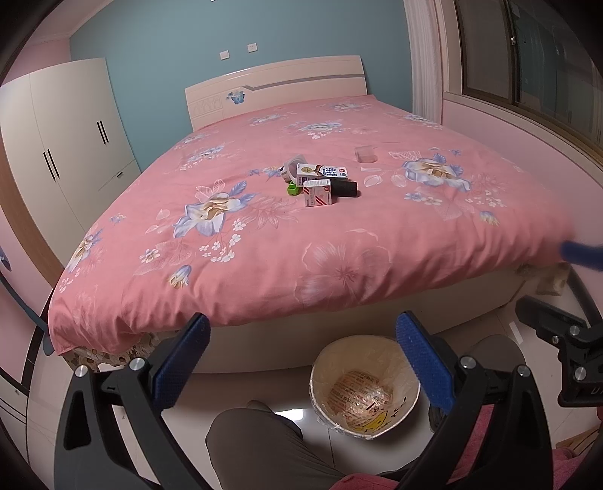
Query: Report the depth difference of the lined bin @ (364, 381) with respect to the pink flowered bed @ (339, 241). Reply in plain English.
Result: Looks like 30.5 centimeters.
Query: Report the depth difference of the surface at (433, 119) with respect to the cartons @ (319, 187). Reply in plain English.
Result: Looks like 122.9 centimeters.
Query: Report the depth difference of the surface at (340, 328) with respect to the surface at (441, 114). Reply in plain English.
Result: Looks like -104.9 centimeters.
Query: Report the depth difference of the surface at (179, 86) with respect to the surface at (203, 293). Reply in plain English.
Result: Looks like 130.5 centimeters.
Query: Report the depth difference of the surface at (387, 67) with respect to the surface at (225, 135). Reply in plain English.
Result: Looks like 37.4 centimeters.
